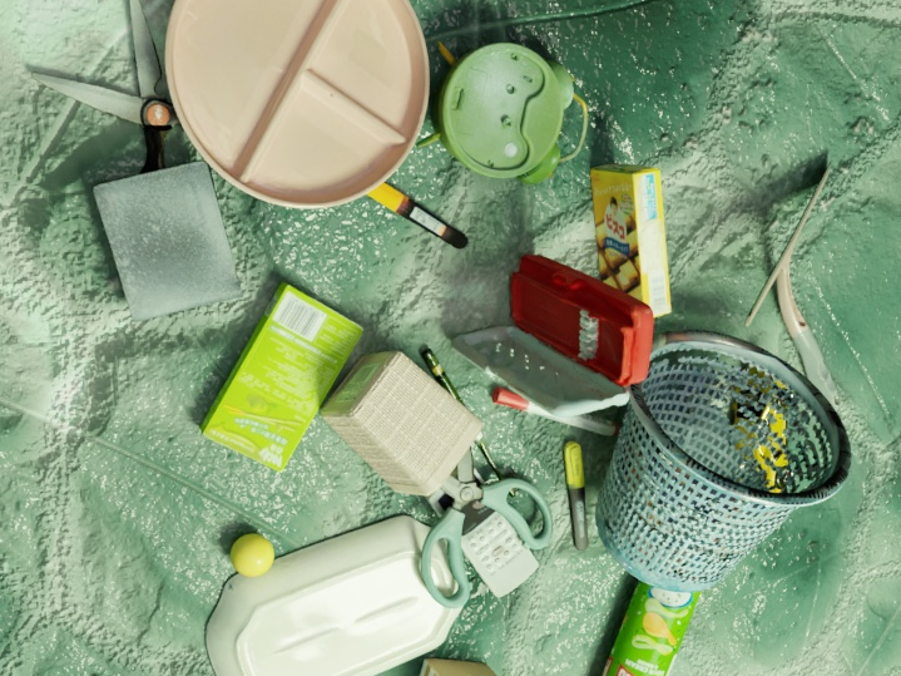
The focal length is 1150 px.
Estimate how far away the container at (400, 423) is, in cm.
106.3
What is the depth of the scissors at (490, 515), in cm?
114.8
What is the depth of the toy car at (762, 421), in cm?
123.6
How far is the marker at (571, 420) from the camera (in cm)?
117.0
